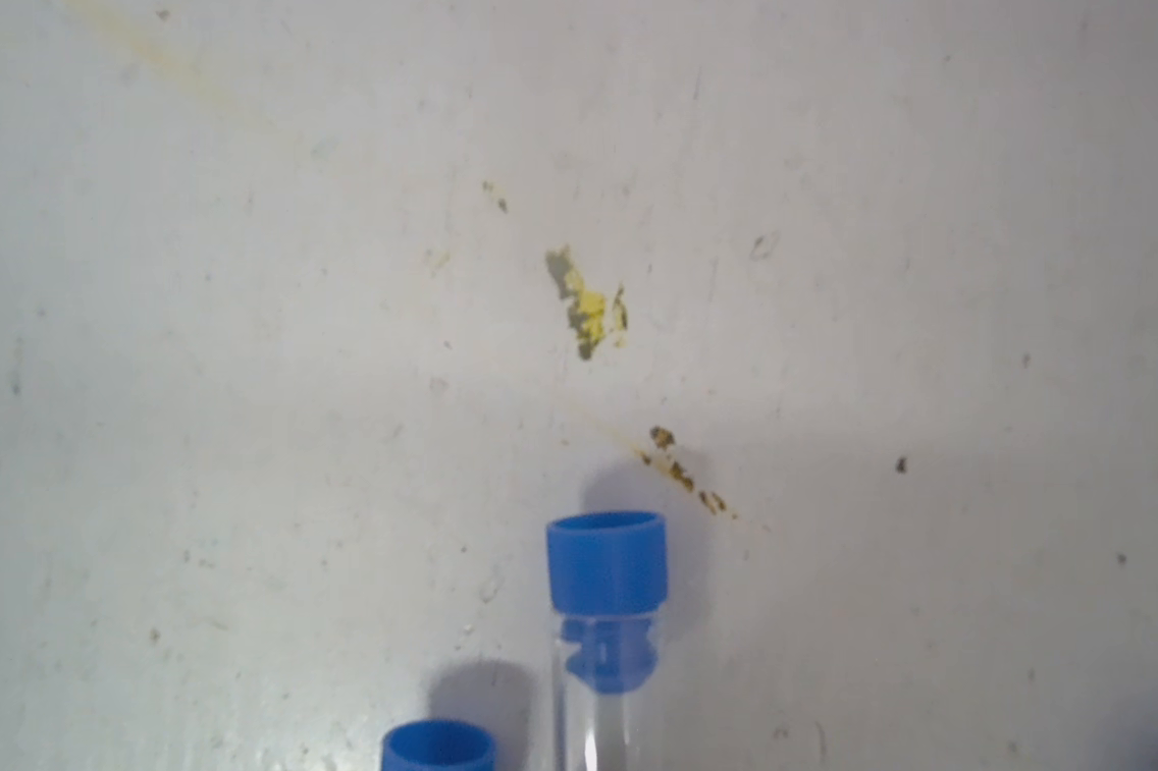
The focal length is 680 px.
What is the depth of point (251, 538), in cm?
10.2
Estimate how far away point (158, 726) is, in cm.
10.4
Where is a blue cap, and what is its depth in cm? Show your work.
Pixel: (620, 580)
Opposite edges: (548, 568), (665, 561)
Apparent size = √((665 - 548)² + (568 - 561)²) = 117 px
True size ≈ 1.4 cm
Distance = focal length × true size / apparent size = 680 × 1.4 / 117 = 8.1 cm
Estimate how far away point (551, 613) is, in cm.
9.5
